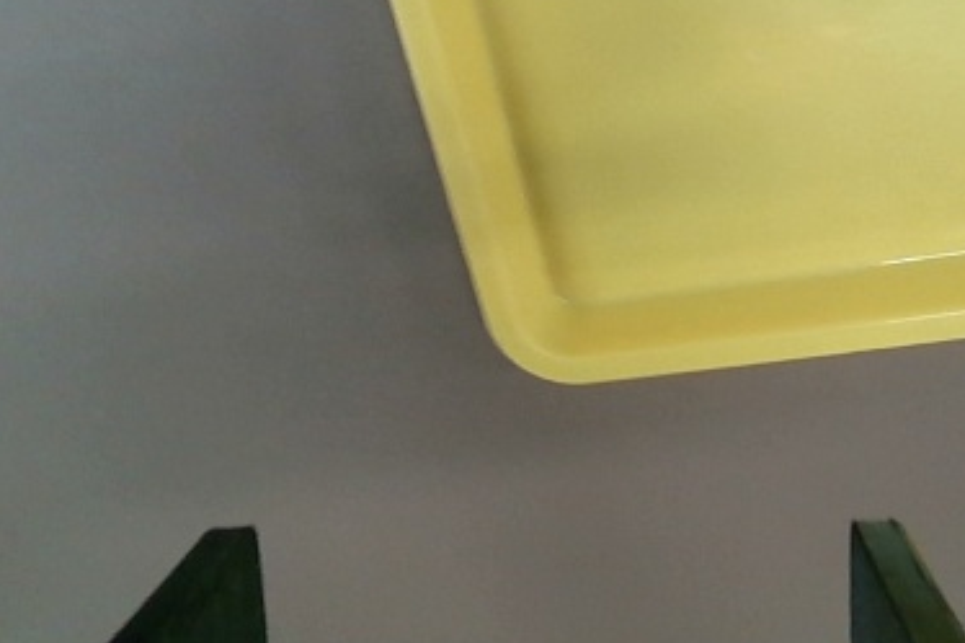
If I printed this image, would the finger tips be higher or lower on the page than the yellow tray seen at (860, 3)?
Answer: lower
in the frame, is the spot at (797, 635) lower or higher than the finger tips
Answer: lower
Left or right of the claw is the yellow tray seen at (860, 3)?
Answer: right
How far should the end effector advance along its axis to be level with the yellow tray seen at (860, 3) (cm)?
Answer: 24.1
